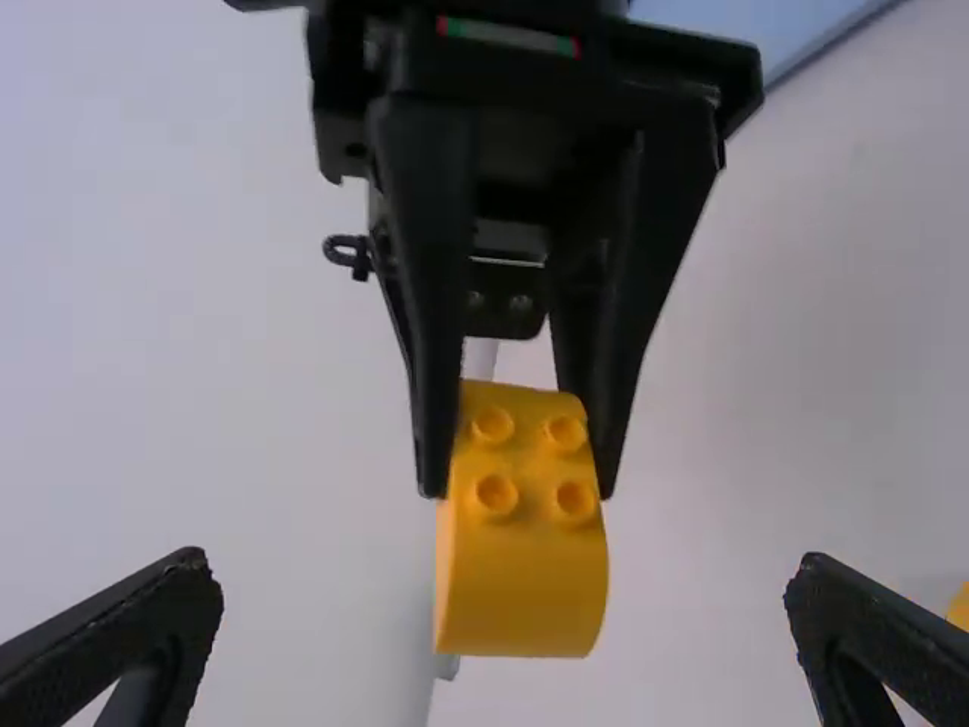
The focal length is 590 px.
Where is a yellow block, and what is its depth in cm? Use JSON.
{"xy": [523, 559], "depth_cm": 10.5}
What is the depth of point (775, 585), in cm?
26.8
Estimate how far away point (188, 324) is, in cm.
46.6
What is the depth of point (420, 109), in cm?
10.5
